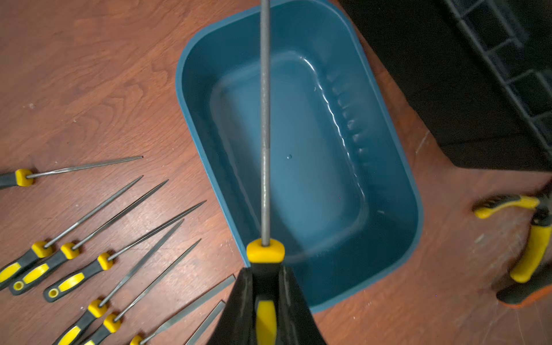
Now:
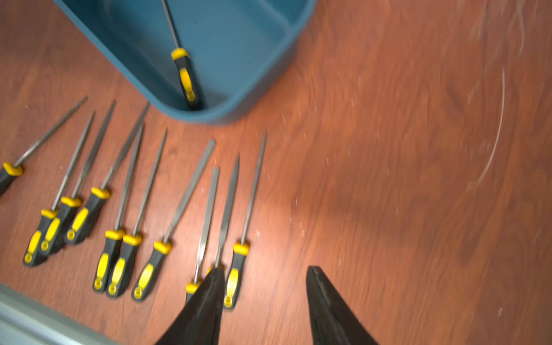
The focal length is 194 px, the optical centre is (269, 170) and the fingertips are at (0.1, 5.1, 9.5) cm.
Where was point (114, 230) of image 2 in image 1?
[99, 304]
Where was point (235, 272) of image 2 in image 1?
out of view
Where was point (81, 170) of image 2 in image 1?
[98, 226]
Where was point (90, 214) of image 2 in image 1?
[83, 280]
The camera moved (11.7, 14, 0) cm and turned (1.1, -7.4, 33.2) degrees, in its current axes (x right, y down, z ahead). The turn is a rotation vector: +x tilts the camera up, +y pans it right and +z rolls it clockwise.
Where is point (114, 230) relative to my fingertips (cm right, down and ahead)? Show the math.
Match in image 1: (99, 304)
Lens distortion: small
Corrected for the turn = (99, 304) rotated by (-1.1, 7.4, -33.2) degrees = (228, 361)
Disparity in y = 361 - 230 = 131 px
Pixels from centre = 361 - 170 = 191 px
Depth = (focal length * move down - pixels from centre * move ahead) / disparity = (194 * 14 - 191 * 0) / 131 = (2716 - 0) / 131 = 2716 / 131 = 20.7 cm
Right of the camera: about -16.6 cm
Down from the camera: about 6.0 cm
Offset = (right, down, depth) - fingertips = (-16.6, 6.0, 20.7) - (0.1, 5.1, 9.5) = (-16.7, 0.9, 11.2) cm
Would closing now pinch that exact spot? no
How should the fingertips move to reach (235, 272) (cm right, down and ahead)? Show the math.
Match in image 1: out of view, so can't triangulate
Depth: about 19.6 cm
Right of the camera: about -3.5 cm
Down from the camera: about 9.6 cm
Offset = (right, down, depth) - fingertips = (-3.5, 9.6, 19.6) - (0.1, 5.1, 9.5) = (-3.6, 4.5, 10.1) cm
Would closing now pinch that exact spot? no
